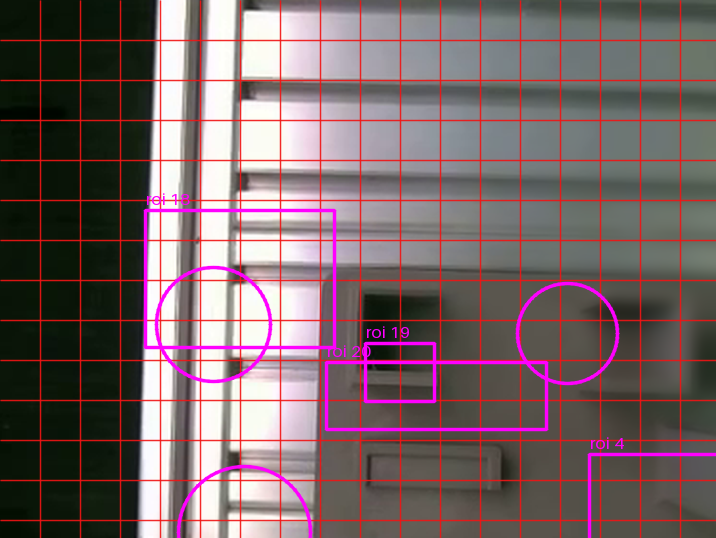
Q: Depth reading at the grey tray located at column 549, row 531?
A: 30.3 cm, roughly.
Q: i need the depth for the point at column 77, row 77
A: Depth: 124.7 cm.
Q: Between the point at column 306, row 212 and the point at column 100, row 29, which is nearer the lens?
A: The point at column 306, row 212 sits closer.
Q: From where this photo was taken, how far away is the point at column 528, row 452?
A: Maybe 30.8 cm.
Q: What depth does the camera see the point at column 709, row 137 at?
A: 32.9 cm.
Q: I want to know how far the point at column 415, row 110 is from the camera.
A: 33.7 cm.
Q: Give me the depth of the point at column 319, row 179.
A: The depth is 33.7 cm.
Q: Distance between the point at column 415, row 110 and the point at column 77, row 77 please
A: My estimate is 104.7 cm.
